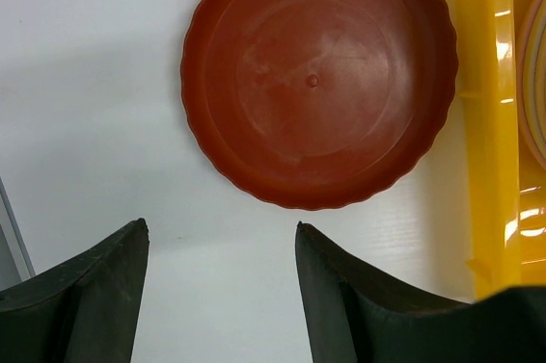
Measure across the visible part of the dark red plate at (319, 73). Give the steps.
Physical size ≈ 17.4 cm
Opposite edges: (181, 81), (454, 81)
Size in the image = 454 - 181 = 273 px
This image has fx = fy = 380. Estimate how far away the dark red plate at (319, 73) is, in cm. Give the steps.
Depth = focal length * physical size / size in the image = 380 * 17.4 / 273 = 24.2 cm
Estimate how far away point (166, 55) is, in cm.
25.6
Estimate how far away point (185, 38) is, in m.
0.237
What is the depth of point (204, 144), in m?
0.258
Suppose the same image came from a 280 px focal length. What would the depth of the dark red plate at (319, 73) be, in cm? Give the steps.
Depth = focal length * physical size / size in the image = 280 * 17.4 / 273 = 17.8 cm
